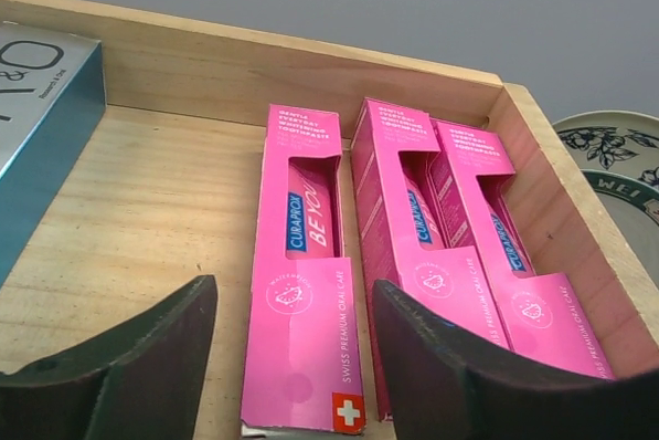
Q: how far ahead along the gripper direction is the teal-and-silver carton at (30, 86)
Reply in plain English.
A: 0.081 metres in the pointing direction.
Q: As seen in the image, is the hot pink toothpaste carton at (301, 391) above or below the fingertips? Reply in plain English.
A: In the image, the hot pink toothpaste carton at (301, 391) is below the fingertips.
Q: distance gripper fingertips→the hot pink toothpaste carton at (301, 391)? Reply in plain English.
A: Approximately 0.038 metres.
